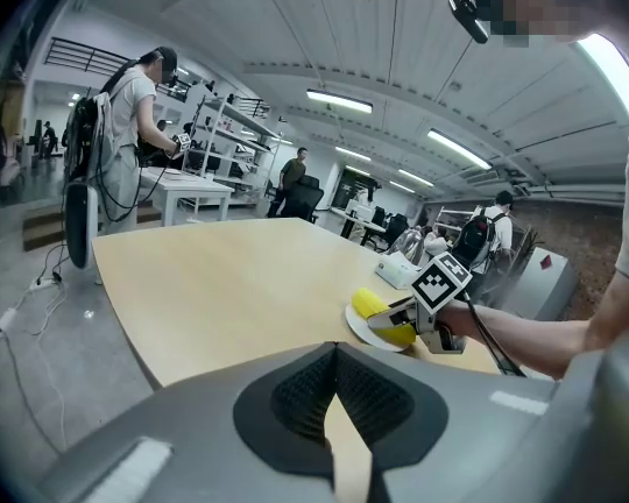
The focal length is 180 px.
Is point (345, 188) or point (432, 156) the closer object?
point (432, 156)

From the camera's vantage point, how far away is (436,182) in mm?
4359

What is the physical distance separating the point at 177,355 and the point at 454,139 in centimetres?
412.6

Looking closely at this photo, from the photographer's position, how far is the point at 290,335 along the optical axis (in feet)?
0.834

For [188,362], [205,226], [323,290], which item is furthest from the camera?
[205,226]

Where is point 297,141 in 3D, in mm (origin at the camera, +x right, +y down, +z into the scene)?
(-605, -3651, 5338)

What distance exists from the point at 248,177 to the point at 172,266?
3.907 meters

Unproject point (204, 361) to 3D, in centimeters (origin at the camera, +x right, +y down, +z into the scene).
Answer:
(-13.2, 12.7, 16.9)

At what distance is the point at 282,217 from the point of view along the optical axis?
95.71 inches

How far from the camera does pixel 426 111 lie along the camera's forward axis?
1.809m

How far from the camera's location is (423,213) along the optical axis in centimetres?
459.1

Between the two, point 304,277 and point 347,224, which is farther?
point 347,224

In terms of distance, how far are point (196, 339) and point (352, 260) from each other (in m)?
0.598

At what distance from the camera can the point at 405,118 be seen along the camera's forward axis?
8.494 feet

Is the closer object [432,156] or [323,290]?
[323,290]

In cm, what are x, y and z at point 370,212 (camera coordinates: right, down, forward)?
(88.8, -62.8, 266.3)

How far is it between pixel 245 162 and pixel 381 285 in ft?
11.961

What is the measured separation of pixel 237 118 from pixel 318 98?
5.000 ft

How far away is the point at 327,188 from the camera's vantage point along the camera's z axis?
5250 millimetres

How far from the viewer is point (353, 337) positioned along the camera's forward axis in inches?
11.47

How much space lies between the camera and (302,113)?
398.0 cm

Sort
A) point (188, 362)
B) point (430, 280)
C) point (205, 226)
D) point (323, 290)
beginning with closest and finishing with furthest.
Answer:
point (188, 362)
point (430, 280)
point (323, 290)
point (205, 226)

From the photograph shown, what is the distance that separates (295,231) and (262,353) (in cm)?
63.7
